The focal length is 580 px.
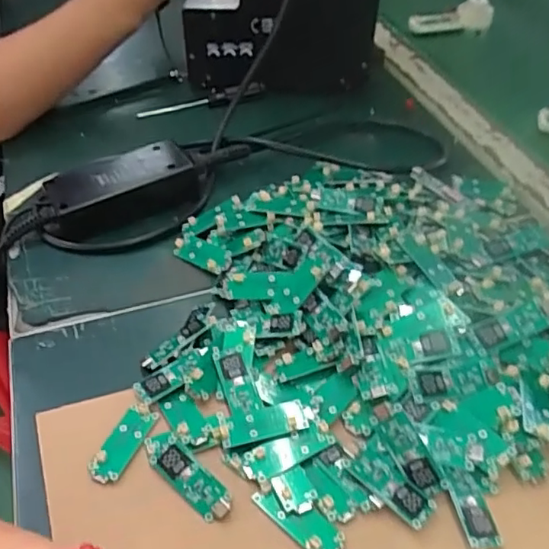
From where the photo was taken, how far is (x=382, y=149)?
541 mm

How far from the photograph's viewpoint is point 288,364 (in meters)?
0.354

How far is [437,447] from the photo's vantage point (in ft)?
1.022

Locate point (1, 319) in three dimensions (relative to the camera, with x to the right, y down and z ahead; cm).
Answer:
(-37.4, 6.1, 76.4)

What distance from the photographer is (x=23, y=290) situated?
406 mm

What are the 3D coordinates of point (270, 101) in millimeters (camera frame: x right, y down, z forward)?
(-6, -169, 593)

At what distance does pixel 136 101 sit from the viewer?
59.8 cm

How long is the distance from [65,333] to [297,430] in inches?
6.89

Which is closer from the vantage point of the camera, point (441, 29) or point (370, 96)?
point (370, 96)

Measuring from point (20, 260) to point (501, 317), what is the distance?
34.0cm

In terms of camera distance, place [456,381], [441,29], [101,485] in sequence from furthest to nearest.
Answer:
[441,29] → [456,381] → [101,485]

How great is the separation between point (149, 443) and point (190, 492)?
0.124ft

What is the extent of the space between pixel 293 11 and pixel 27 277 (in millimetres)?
319

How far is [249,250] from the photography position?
42.0cm

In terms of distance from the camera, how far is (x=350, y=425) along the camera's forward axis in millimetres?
332

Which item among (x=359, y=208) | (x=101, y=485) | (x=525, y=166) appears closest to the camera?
(x=101, y=485)

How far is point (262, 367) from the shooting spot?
1.195ft

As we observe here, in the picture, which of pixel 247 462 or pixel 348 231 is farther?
pixel 348 231

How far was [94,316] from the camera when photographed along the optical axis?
1.298 ft

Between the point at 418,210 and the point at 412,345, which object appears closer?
the point at 412,345

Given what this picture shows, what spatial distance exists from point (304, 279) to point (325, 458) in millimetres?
116

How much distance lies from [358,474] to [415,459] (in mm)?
30

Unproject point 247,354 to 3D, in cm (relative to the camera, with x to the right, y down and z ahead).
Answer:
(-1.7, 4.9, 35.5)
